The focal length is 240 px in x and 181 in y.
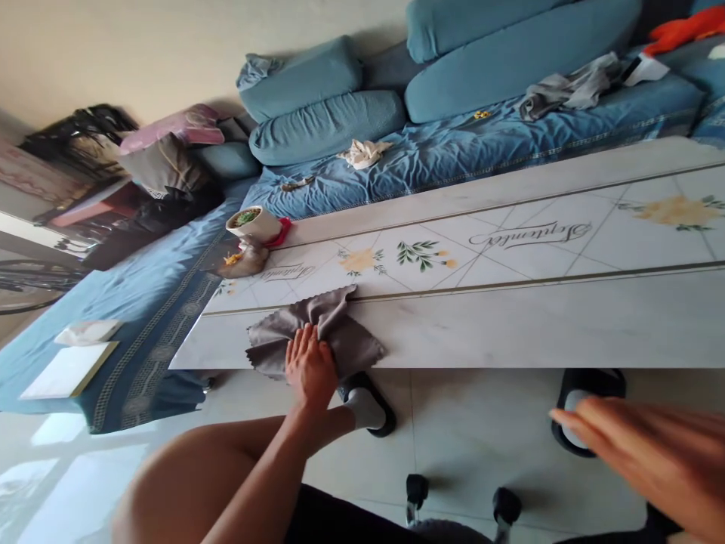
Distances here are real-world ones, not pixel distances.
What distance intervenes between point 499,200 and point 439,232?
0.594 ft

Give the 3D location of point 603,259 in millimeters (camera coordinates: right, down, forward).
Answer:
(407, -28, 360)

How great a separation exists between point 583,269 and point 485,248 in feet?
0.543

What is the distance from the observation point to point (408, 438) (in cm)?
66.2

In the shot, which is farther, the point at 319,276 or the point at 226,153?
the point at 226,153

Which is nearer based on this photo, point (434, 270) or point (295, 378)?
point (295, 378)

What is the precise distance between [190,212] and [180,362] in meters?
1.204

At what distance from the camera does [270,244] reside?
75.6cm

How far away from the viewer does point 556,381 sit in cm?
59.0

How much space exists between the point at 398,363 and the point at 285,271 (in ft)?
1.481

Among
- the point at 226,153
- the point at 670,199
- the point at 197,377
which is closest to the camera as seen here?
the point at 670,199

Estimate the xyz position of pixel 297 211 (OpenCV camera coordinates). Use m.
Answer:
(-0.296, -0.377, 1.126)

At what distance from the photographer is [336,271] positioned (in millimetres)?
590

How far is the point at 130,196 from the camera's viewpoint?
70.53 inches

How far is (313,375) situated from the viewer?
40.2 centimetres

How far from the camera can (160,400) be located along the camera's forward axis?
0.868 m

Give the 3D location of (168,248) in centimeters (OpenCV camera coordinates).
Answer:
(-99.1, -16.3, 130.8)

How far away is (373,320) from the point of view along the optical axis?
17.95 inches

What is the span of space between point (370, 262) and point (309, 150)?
115.6cm

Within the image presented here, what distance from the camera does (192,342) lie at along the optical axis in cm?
64.3

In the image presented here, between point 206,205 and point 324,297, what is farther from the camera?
point 206,205

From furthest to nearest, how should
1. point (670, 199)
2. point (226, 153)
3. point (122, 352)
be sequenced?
point (226, 153), point (122, 352), point (670, 199)

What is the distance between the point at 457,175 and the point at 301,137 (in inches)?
35.87
